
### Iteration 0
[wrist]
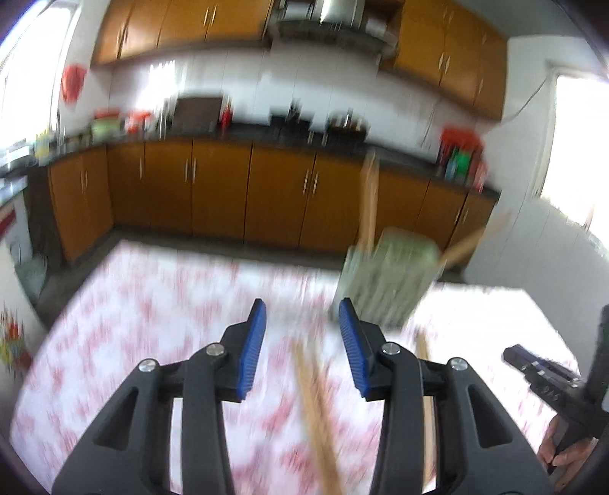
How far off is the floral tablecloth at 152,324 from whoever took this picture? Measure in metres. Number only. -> 0.26

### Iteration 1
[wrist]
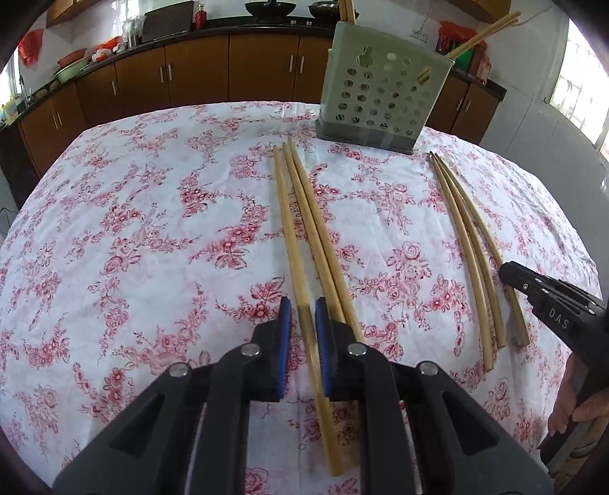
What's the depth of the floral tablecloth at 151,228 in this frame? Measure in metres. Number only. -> 0.14
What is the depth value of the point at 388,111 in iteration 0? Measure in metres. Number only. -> 1.50
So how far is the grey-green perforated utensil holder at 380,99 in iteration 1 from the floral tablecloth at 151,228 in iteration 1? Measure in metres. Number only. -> 0.24

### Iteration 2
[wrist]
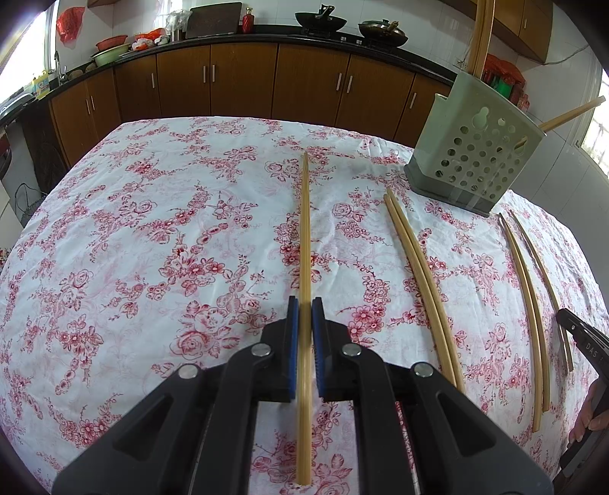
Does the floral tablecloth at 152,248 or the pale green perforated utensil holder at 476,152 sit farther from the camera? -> pale green perforated utensil holder

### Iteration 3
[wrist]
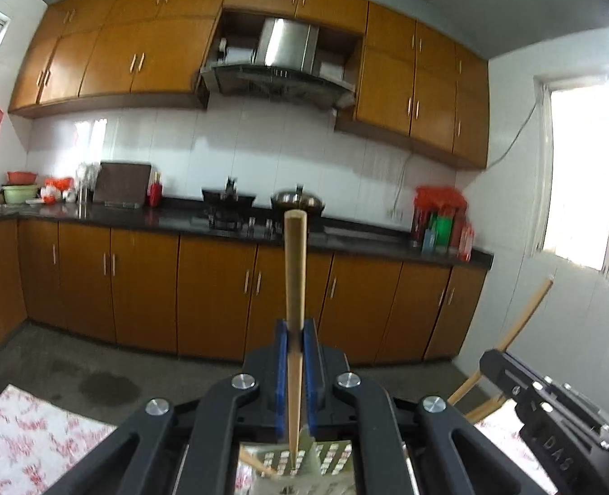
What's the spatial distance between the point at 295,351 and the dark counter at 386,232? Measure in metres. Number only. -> 1.84

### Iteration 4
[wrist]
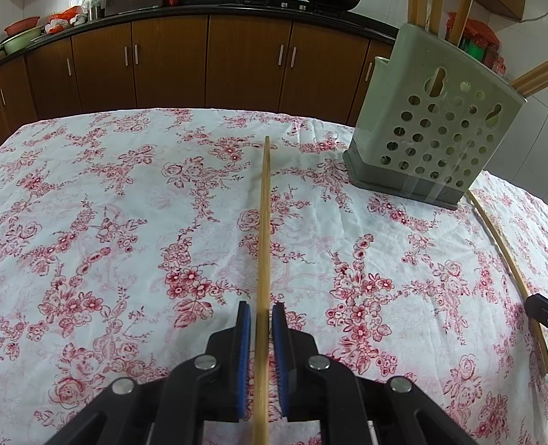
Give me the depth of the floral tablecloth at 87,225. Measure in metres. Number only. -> 0.14

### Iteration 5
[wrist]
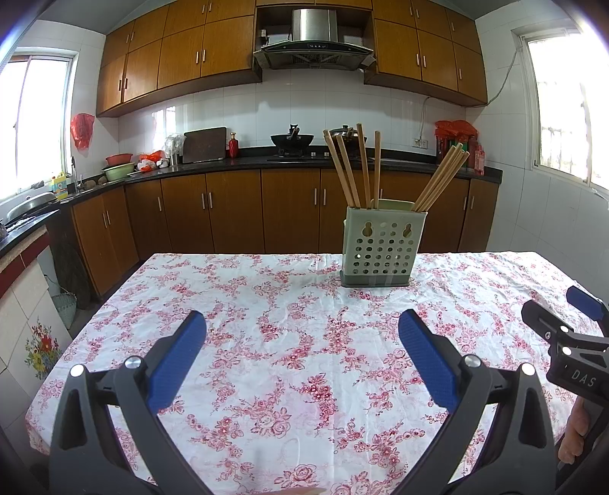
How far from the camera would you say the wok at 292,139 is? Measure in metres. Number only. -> 1.36
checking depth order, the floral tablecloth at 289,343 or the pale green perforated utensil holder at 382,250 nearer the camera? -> floral tablecloth
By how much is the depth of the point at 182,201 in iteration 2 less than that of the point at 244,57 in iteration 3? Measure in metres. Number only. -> 1.30
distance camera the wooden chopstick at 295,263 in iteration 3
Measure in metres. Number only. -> 0.09
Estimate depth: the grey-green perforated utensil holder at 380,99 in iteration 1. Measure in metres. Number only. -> 0.19
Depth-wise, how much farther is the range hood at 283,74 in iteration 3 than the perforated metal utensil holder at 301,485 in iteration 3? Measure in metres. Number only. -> 1.00
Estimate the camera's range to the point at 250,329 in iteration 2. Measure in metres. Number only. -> 0.11
